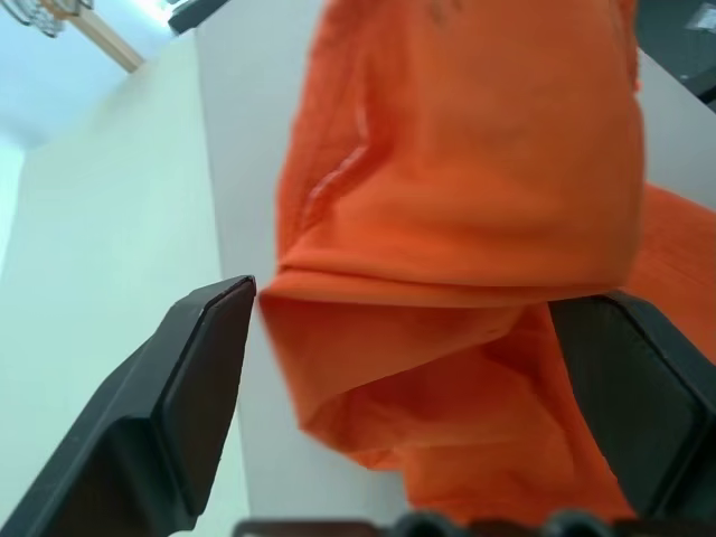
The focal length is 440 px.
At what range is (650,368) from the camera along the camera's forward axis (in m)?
0.070

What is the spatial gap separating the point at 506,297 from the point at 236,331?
0.175ft

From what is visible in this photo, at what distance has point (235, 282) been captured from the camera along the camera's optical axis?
0.096 m

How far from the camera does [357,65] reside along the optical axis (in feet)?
0.353

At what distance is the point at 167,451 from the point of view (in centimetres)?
6.3

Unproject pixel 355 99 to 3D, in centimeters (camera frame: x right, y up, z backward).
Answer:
(-0.1, 4.2, -10.8)

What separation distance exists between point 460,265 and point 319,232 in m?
0.035

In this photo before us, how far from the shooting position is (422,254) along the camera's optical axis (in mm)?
84

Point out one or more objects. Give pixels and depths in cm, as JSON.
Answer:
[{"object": "fabric", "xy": [446, 225], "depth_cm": 8.4}]

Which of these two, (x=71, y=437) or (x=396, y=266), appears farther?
(x=396, y=266)

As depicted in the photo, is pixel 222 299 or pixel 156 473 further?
pixel 222 299

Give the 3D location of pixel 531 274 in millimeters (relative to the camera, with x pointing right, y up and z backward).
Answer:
(31, -1, -79)

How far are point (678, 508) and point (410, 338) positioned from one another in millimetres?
53

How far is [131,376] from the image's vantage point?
0.216ft

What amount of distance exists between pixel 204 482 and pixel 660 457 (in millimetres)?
73

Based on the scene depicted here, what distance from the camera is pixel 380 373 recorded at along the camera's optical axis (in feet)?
0.335

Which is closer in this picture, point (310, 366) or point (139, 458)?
point (139, 458)

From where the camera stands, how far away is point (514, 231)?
0.079 meters
